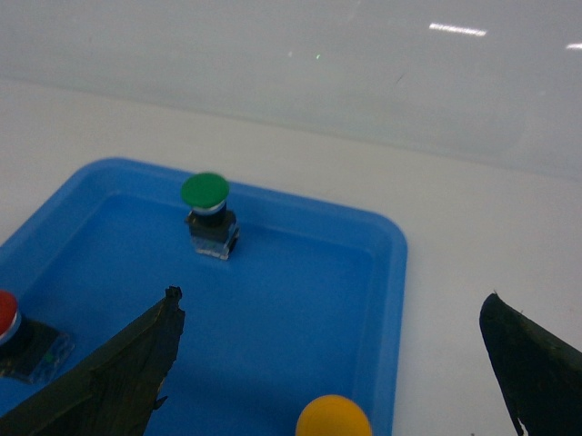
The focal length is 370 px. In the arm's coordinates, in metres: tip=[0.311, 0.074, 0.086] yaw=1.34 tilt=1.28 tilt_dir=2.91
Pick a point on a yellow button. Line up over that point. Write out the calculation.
Yellow button: at (332, 415)
Where the gripper would land: (312, 422)
Offset right in the picture ≈ 0.010 m
Offset up in the picture ≈ 0.003 m
Picture right, in the arm's axes = (cos(yaw), sin(yaw)) = (cos(1.34), sin(1.34)) = (0.229, 0.973)
Picture up, in the arm's axes = (-sin(yaw), cos(yaw)) = (-0.973, 0.229)
Move = offset right * picture right + offset up * picture up = 0.010 * (0.229, 0.973) + 0.003 * (-0.973, 0.229) = (-0.001, 0.010) m
Goal = tip + move = (0.311, 0.074) + (-0.001, 0.010) = (0.310, 0.084) m
Distance to move = sqrt((-0.001)^2 + 0.010^2) = 0.010 m
Lined up already (within 0.02 m)? 0.010 < 0.02, so yes
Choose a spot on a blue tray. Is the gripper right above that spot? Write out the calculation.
Blue tray: at (294, 320)
Where the gripper would land: (312, 422)
Offset right in the picture ≈ -0.010 m
Offset up in the picture ≈ 0.093 m
Picture right, in the arm's axes = (cos(yaw), sin(yaw)) = (cos(1.34), sin(1.34)) = (0.229, 0.973)
Picture up, in the arm's axes = (-sin(yaw), cos(yaw)) = (-0.973, 0.229)
Move = offset right * picture right + offset up * picture up = -0.010 * (0.229, 0.973) + 0.093 * (-0.973, 0.229) = (-0.093, 0.012) m
Goal = tip + move = (0.311, 0.074) + (-0.093, 0.012) = (0.218, 0.086) m
Distance to move = sqrt((-0.093)^2 + 0.012^2) = 0.094 m
Lined up (within 0.02 m)? 0.094 >= 0.02, so no
